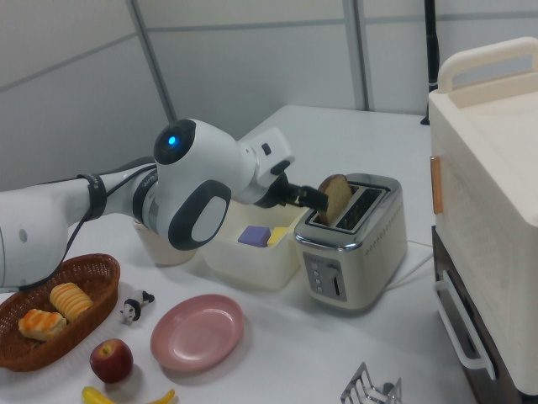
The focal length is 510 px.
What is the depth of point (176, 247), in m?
0.72
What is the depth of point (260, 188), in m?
0.78
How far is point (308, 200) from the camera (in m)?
0.84
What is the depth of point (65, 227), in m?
0.58
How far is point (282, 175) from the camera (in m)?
0.83
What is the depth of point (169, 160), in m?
0.67
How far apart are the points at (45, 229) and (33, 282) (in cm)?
6.2
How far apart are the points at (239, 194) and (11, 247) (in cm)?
33.3
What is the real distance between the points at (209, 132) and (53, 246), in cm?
24.6
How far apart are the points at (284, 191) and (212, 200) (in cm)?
17.3
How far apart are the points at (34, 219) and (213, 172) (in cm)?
23.9
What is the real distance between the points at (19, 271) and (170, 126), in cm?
26.8
